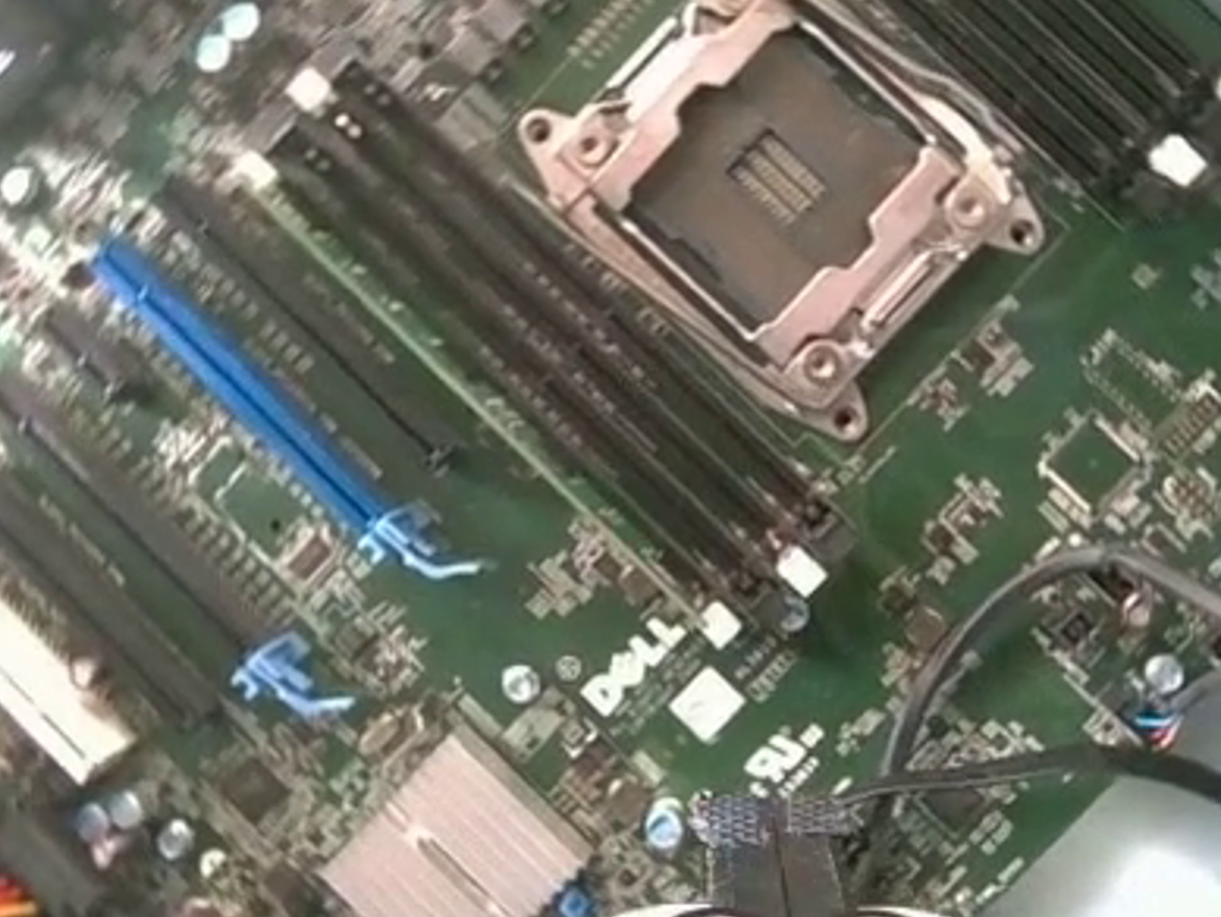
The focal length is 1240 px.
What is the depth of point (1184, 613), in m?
0.266
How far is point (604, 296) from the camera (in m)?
0.272
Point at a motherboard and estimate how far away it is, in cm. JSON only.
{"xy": [638, 215], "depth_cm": 27.5}
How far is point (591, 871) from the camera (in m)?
0.275
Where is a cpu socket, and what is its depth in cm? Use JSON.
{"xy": [786, 177], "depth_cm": 27.4}
